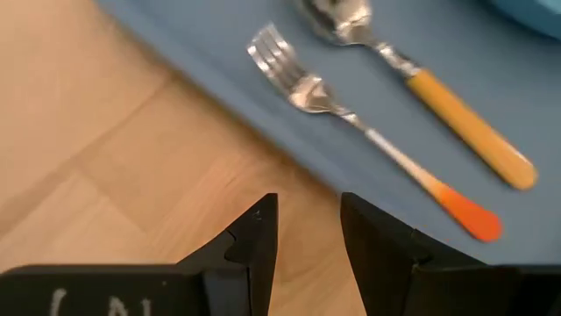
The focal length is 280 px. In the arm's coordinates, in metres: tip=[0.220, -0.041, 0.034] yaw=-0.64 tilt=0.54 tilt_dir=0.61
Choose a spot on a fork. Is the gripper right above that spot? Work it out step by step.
Fork: pixel (299, 83)
Spot straight below the gripper: (286, 209)
Offset right in the picture ≈ 0.006 m
Offset up in the picture ≈ 0.067 m
Picture right, in the arm's axes = (cos(yaw), sin(yaw)) = (cos(-0.64), sin(-0.64)) = (0.802, -0.597)
Picture up, in the arm's axes = (-sin(yaw), cos(yaw)) = (0.597, 0.802)
Move = offset right · picture right + offset up · picture up = 0.006 · (0.802, -0.597) + 0.067 · (0.597, 0.802) = (0.045, 0.050) m
New position = tip + move = (0.220, -0.041) + (0.045, 0.050) = (0.265, 0.009) m
Distance to move = √(0.045² + 0.050²) = 0.067 m
Lined up (within 0.02 m)? 0.067 ≥ 0.02, so no
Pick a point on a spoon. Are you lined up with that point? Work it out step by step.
Spoon: pixel (339, 17)
Spot straight below the gripper: (286, 209)
Offset right in the picture ≈ 0.029 m
Offset up in the picture ≈ 0.108 m
Picture right, in the arm's axes = (cos(yaw), sin(yaw)) = (cos(-0.64), sin(-0.64)) = (0.802, -0.597)
Picture up, in the arm's axes = (-sin(yaw), cos(yaw)) = (0.597, 0.802)
Move = offset right · picture right + offset up · picture up = 0.029 · (0.802, -0.597) + 0.108 · (0.597, 0.802) = (0.088, 0.069) m
New position = tip + move = (0.220, -0.041) + (0.088, 0.069) = (0.308, 0.028) m
Distance to move = √(0.088² + 0.069²) = 0.112 m
Lined up (within 0.02 m)? 0.112 ≥ 0.02, so no
